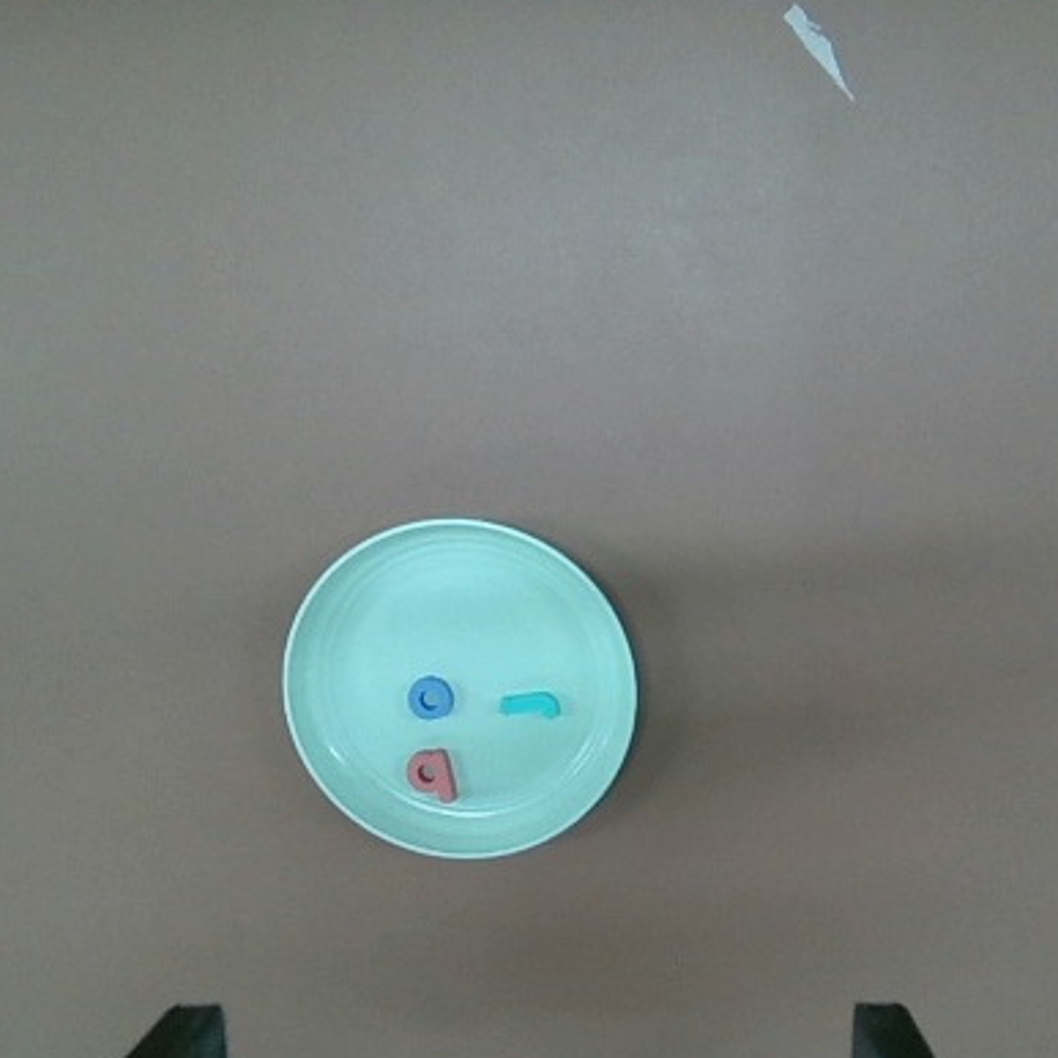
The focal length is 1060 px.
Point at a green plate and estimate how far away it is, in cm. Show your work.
Location: (457, 662)
Edge pixels: (285, 688), (635, 688)
Size in the image = 635 − 285 = 350 px
True size ≈ 19.8 cm
Depth = focal length × true size / size in the image = 1060 × 19.8 / 350 = 60.0 cm
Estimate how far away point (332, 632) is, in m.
0.599
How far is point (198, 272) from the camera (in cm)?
56.8
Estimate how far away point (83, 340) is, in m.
0.579
